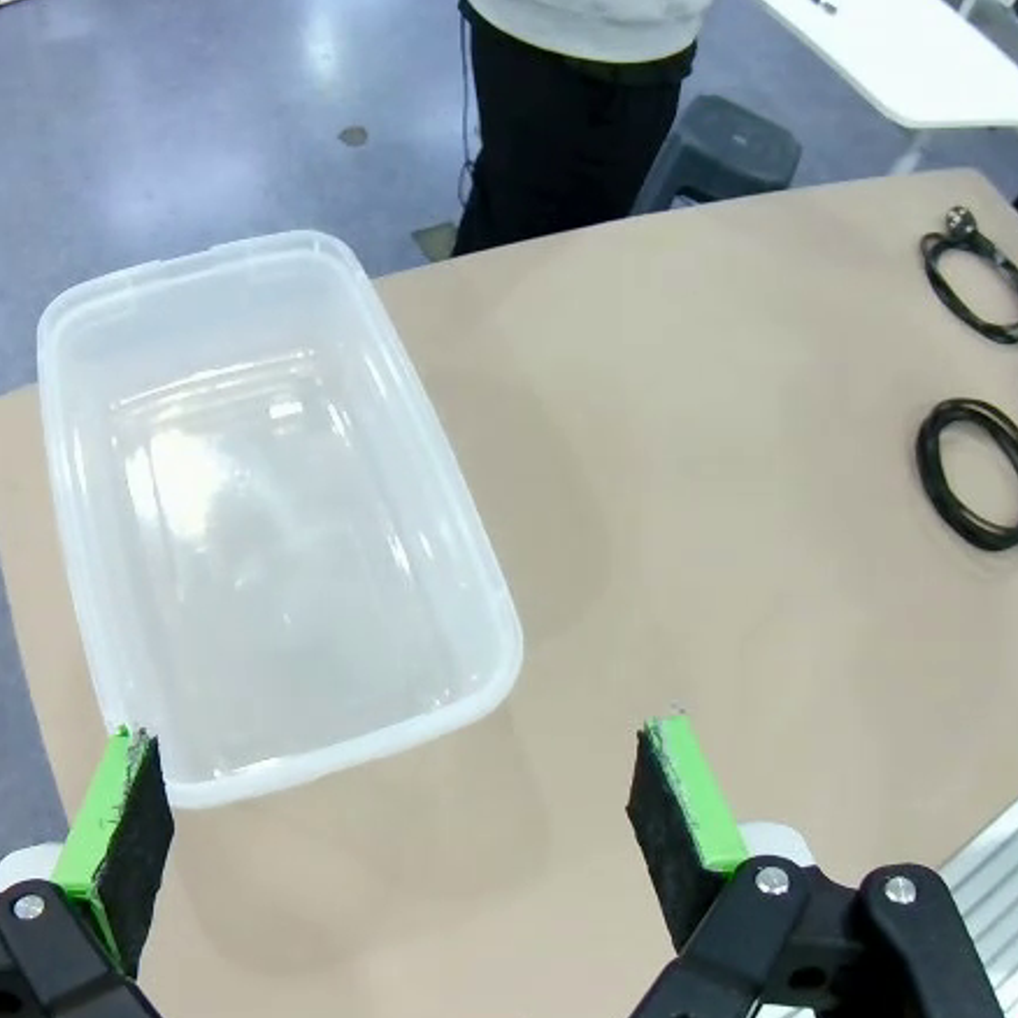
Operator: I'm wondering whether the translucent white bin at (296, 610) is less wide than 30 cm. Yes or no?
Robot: yes
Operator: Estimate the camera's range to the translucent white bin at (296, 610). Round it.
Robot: 53 cm
